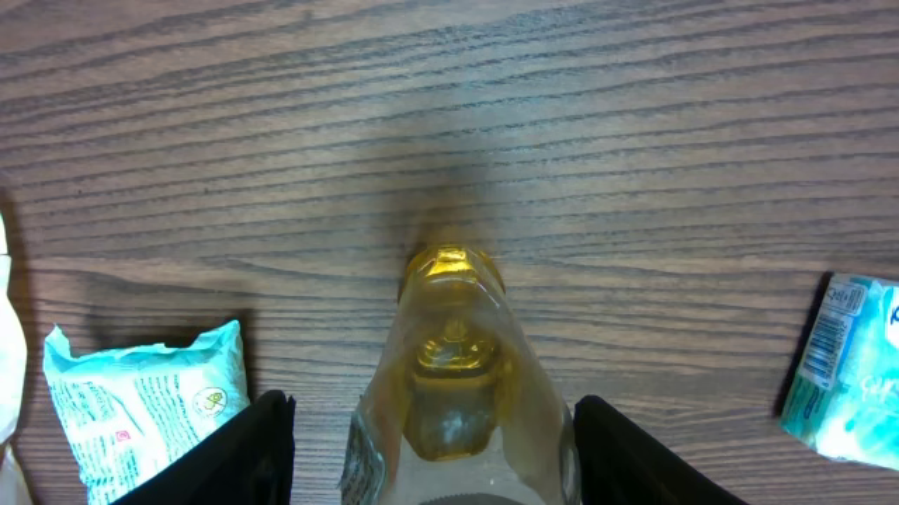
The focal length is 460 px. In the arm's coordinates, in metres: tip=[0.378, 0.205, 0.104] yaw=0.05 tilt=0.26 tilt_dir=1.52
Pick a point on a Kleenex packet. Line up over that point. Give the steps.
Kleenex packet: at (840, 408)
Where the gripper would land: (444, 416)
Offset right in the picture ≈ 0.164 m
Offset up in the picture ≈ -0.043 m
Picture right, in the arm's axes = (cos(yaw), sin(yaw)) = (cos(0.05), sin(0.05)) = (0.999, 0.050)
Picture up, in the arm's axes = (-sin(yaw), cos(yaw)) = (-0.050, 0.999)
Move = offset right · picture right + offset up · picture up = 0.164 · (0.999, 0.050) + (-0.043) · (-0.050, 0.999) = (0.166, -0.035) m
Goal = tip + move = (0.378, 0.205) + (0.166, -0.035) = (0.544, 0.170) m
Length of the move = √(0.166² + (-0.035)²) = 0.170 m
Lined up before the move (within 0.02 m)? 0.170 ≥ 0.02, so no
